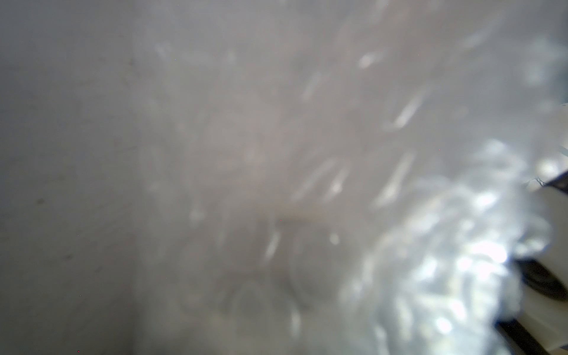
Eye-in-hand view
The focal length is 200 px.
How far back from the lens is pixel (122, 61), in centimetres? 6.5
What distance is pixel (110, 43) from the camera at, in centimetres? 6.3
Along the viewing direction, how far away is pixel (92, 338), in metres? 0.057
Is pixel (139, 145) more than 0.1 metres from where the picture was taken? no
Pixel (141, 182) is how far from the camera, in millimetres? 69
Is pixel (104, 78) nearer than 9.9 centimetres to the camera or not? yes
